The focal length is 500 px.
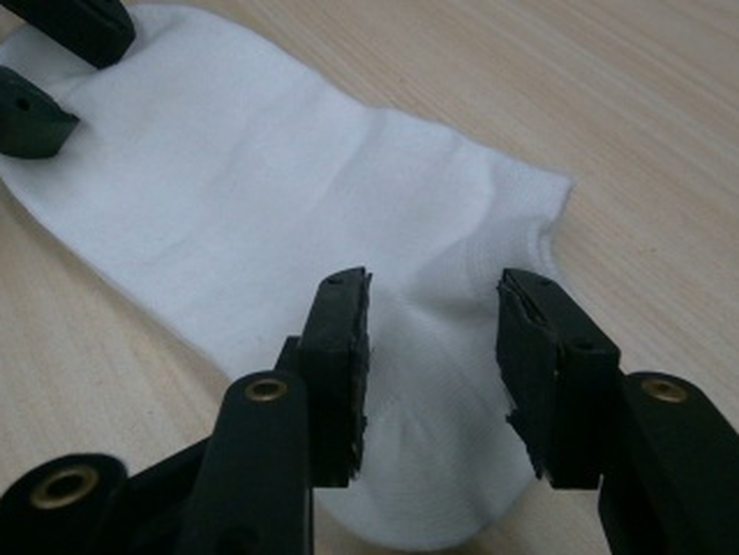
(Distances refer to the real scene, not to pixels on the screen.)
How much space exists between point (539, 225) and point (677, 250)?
0.054 m

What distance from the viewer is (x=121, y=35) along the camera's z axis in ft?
0.481

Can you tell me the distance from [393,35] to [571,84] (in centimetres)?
6.2

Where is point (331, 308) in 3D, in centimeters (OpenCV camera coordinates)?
(-0.6, 0.5, 8.2)

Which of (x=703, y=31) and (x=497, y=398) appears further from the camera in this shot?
(x=703, y=31)

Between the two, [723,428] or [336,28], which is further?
[336,28]

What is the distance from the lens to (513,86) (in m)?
0.158

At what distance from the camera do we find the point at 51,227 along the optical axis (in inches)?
5.10

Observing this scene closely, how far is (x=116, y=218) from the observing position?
0.422 ft

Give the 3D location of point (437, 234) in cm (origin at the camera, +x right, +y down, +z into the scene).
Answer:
(1.5, -1.0, 11.3)

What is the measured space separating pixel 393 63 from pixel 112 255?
10.5cm

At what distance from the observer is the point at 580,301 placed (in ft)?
0.410

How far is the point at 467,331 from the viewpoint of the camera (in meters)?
0.103

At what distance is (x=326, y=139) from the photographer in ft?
0.453

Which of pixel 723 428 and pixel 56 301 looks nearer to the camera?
pixel 723 428

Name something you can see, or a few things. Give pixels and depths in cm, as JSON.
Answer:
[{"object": "sock", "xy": [250, 195], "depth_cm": 13.2}]

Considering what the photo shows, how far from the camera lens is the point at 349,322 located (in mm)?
79

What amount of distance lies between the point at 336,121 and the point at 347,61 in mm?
39
